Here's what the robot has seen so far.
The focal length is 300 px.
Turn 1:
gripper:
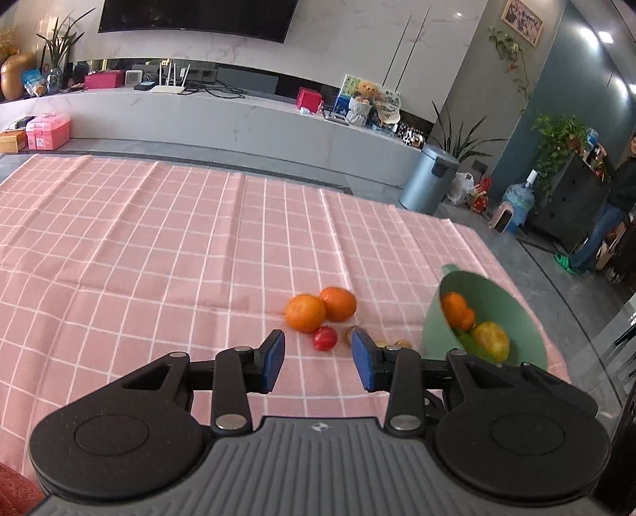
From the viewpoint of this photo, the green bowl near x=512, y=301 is 0.37 m away.
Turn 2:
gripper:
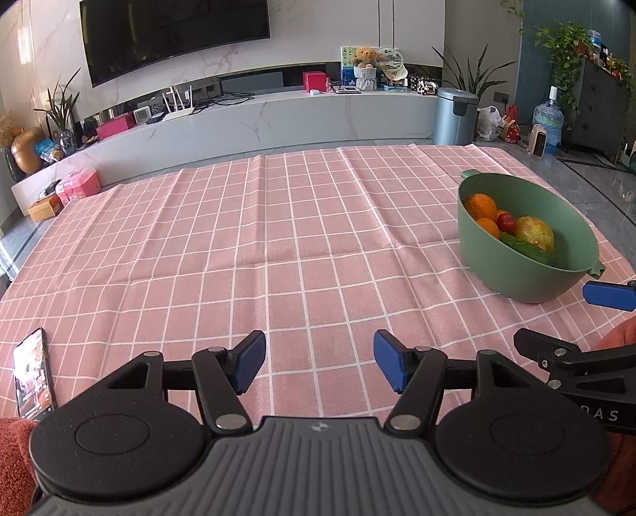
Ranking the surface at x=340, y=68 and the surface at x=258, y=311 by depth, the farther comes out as the surface at x=340, y=68.
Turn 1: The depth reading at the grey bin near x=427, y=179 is 1.53 m.
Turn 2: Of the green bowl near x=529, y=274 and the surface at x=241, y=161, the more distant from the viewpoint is the surface at x=241, y=161.
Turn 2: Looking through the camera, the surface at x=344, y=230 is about 0.39 m away.
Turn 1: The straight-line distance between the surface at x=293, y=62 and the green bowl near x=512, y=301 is 1.75 m.
